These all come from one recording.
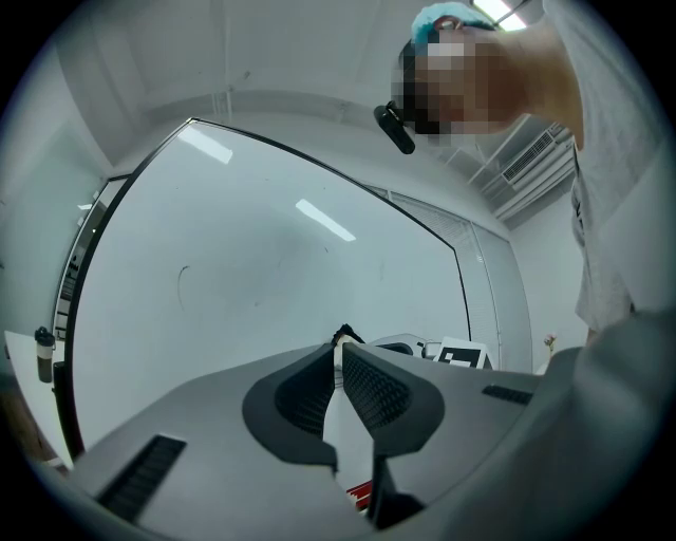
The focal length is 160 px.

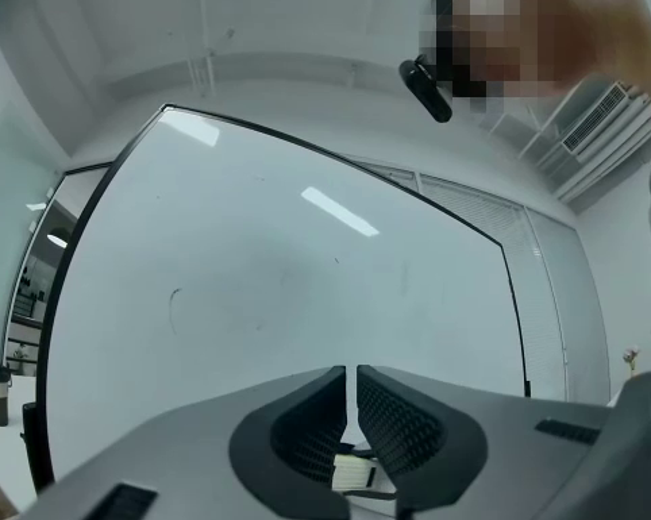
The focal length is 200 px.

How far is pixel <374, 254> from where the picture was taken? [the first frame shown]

about 386 mm

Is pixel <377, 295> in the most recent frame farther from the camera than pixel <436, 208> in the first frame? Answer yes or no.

no

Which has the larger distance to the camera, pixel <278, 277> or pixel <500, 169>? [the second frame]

pixel <500, 169>

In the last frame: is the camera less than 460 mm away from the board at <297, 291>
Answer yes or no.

yes

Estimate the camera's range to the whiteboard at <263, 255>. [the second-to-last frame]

about 245 mm

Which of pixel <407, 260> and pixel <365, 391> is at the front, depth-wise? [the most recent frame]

pixel <365, 391>

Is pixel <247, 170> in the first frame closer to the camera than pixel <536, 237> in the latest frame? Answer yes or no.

yes

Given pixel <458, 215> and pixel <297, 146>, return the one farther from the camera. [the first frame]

pixel <458, 215>

